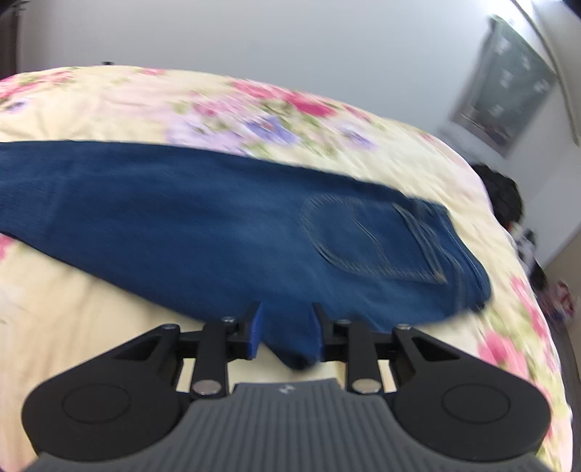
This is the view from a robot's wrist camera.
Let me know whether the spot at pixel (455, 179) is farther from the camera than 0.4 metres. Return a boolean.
True
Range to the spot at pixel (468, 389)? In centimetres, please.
4.8
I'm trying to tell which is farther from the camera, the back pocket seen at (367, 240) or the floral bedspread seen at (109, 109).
floral bedspread
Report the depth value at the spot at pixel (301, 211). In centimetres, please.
33.1
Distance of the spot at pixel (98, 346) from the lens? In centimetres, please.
17.0
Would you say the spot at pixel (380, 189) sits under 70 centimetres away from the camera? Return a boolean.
True
